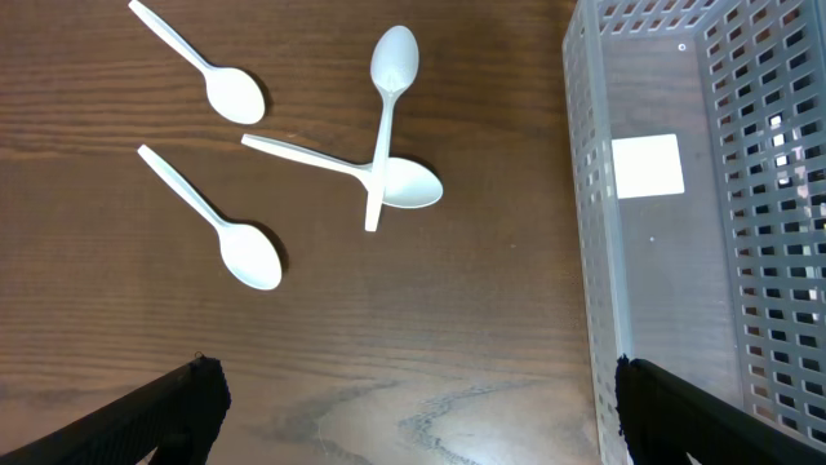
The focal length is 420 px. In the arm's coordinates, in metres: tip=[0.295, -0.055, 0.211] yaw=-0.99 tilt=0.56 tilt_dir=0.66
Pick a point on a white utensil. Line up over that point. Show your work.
White utensil: pixel (248, 251)
Going straight down, the gripper lands at: (428, 308)
Offset right in the image: about -0.138 m
Offset up in the image: about 0.043 m
Image right, in the arm's axes = (cos(yaw), sin(yaw)) = (cos(-0.99), sin(-0.99)) = (0.549, -0.836)
Image up, in the arm's axes = (-sin(yaw), cos(yaw)) = (0.836, 0.549)
Move = offset right * image right + offset up * image up = -0.138 * (0.549, -0.836) + 0.043 * (0.836, 0.549) = (-0.040, 0.139) m
New position = tip + move = (0.295, -0.055) + (-0.040, 0.139) = (0.255, 0.084) m
Distance to move = sqrt((-0.040)^2 + 0.139^2) = 0.145 m
Lined up before the move (within 0.02 m)? 0.145 >= 0.02, so no
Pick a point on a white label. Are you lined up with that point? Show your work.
White label: pixel (647, 155)
Going straight down, the gripper lands at: (428, 308)
Offset right in the image: about 0.163 m
Offset up in the image: about 0.115 m
Image right, in the arm's axes = (cos(yaw), sin(yaw)) = (cos(-0.99), sin(-0.99)) = (0.549, -0.836)
Image up, in the arm's axes = (-sin(yaw), cos(yaw)) = (0.836, 0.549)
Move = offset right * image right + offset up * image up = 0.163 * (0.549, -0.836) + 0.115 * (0.836, 0.549) = (0.186, -0.073) m
New position = tip + move = (0.295, -0.055) + (0.186, -0.073) = (0.481, -0.128) m
Distance to move = sqrt(0.186^2 + (-0.073)^2) = 0.200 m
Lined up (within 0.02 m)? 0.200 >= 0.02, so no
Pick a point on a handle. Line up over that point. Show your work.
Handle: pixel (171, 176)
Going straight down, the gripper lands at: (428, 308)
Offset right in the image: about -0.208 m
Offset up in the image: about 0.103 m
Image right, in the arm's axes = (cos(yaw), sin(yaw)) = (cos(-0.99), sin(-0.99)) = (0.549, -0.836)
Image up, in the arm's axes = (-sin(yaw), cos(yaw)) = (0.836, 0.549)
Move = offset right * image right + offset up * image up = -0.208 * (0.549, -0.836) + 0.103 * (0.836, 0.549) = (-0.028, 0.230) m
New position = tip + move = (0.295, -0.055) + (-0.028, 0.230) = (0.267, 0.175) m
Distance to move = sqrt((-0.028)^2 + 0.230^2) = 0.232 m
Lined up before the move (within 0.02 m)? 0.232 >= 0.02, so no
